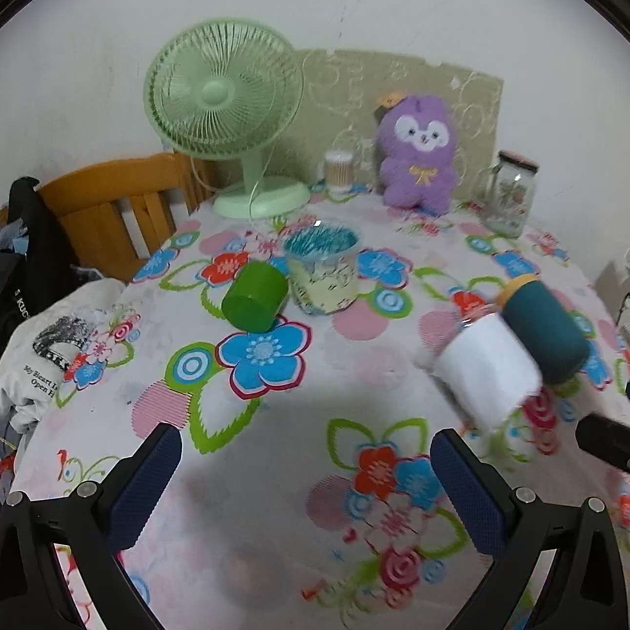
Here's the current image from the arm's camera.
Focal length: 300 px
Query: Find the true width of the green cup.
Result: 49 millimetres wide.
